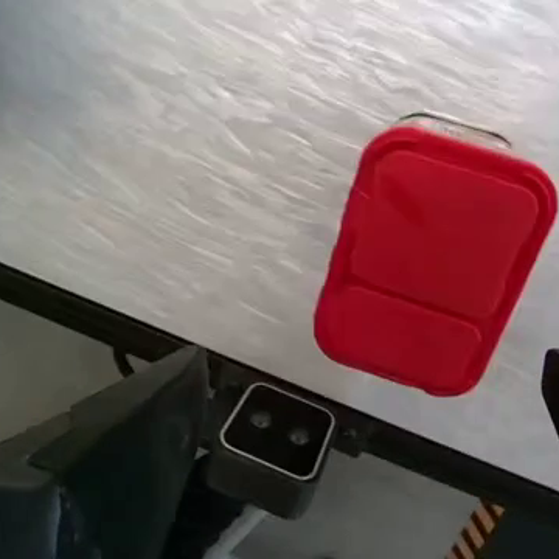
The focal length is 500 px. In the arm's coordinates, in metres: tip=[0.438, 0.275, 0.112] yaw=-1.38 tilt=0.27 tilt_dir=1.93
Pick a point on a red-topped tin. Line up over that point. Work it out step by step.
Red-topped tin: at (451, 207)
Going straight down, the gripper lands at: (392, 318)
Offset right in the image ~ 0.012 m
Offset up in the image ~ 0.030 m
Image right, in the arm's axes = (cos(yaw), sin(yaw)) = (cos(-1.38), sin(-1.38)) = (0.190, -0.982)
Image up, in the arm's axes = (-sin(yaw), cos(yaw)) = (0.982, 0.190)
Move = offset right * image right + offset up * image up = 0.012 * (0.190, -0.982) + 0.030 * (0.982, 0.190) = (0.032, -0.006) m
Target = tip + move = (0.438, 0.275) + (0.032, -0.006) = (0.470, 0.269) m
Length of the move = sqrt(0.032**2 + (-0.006)**2) = 0.033 m
Already lined up (within 0.02 m)? 0.033 >= 0.02, so no
